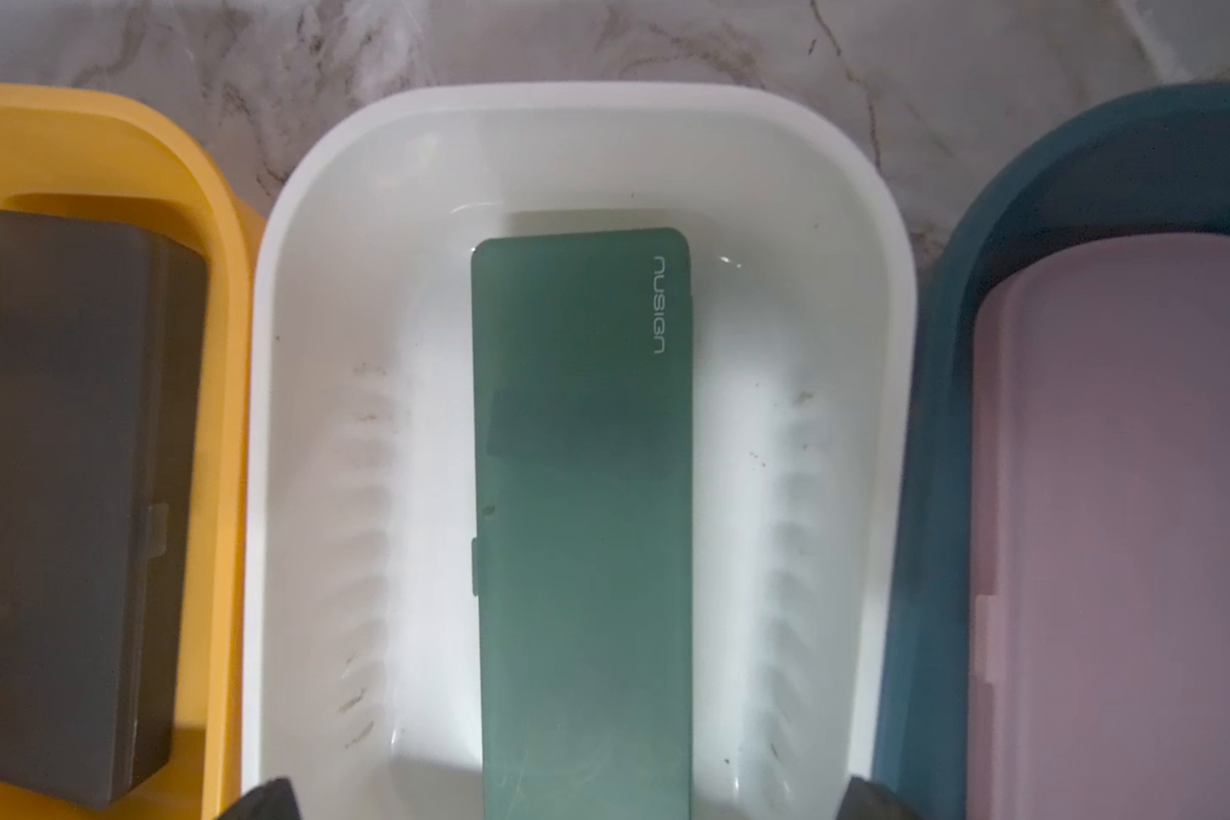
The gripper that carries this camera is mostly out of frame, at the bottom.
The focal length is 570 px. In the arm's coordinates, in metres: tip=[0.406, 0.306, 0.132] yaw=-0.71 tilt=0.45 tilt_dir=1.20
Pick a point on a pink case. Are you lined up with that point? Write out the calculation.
Pink case: at (1136, 344)
Where the gripper would land: (618, 650)
Gap right in the picture ≈ 0.143 m
Gap up in the picture ≈ 0.087 m
Picture right, in the arm's axes = (cos(yaw), sin(yaw)) = (cos(-0.71), sin(-0.71)) = (0.758, -0.652)
Picture up, in the arm's axes = (-sin(yaw), cos(yaw)) = (0.652, 0.758)
Move = gap right × picture right + gap up × picture up = 0.143 × (0.758, -0.652) + 0.087 × (0.652, 0.758) = (0.165, -0.027) m
Target = tip + move = (0.406, 0.306) + (0.165, -0.027) = (0.571, 0.279) m
Length of the move = √(0.165² + (-0.027)²) = 0.167 m
Lined up (within 0.02 m)? 0.167 ≥ 0.02, so no
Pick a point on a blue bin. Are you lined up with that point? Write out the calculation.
Blue bin: at (1164, 163)
Where the gripper would land: (618, 650)
Gap right in the picture ≈ 0.130 m
Gap up in the picture ≈ 0.122 m
Picture right, in the arm's axes = (cos(yaw), sin(yaw)) = (cos(-0.71), sin(-0.71)) = (0.758, -0.652)
Picture up, in the arm's axes = (-sin(yaw), cos(yaw)) = (0.652, 0.758)
Move = gap right × picture right + gap up × picture up = 0.130 × (0.758, -0.652) + 0.122 × (0.652, 0.758) = (0.178, 0.008) m
Target = tip + move = (0.406, 0.306) + (0.178, 0.008) = (0.584, 0.314) m
Length of the move = √(0.178² + 0.008²) = 0.178 m
Lined up (within 0.02 m)? 0.178 ≥ 0.02, so no
